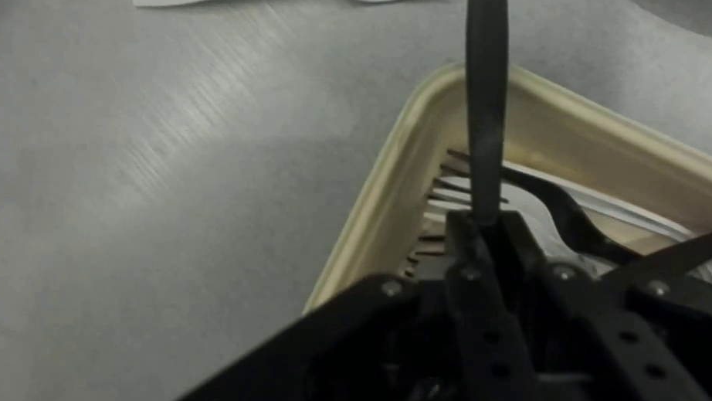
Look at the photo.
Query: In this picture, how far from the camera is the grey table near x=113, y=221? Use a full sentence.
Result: The grey table near x=113, y=221 lies at roughly 28.1 cm from the camera.
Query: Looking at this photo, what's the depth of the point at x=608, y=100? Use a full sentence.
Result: The distance from the camera to the point at x=608, y=100 is 22.0 cm.
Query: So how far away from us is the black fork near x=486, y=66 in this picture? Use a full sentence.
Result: The camera sees the black fork near x=486, y=66 at a depth of 15.5 cm.
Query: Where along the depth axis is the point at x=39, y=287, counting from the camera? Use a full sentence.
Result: Judging by eye, the point at x=39, y=287 is 29.8 cm from the camera.
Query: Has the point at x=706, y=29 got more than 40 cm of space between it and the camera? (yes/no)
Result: no
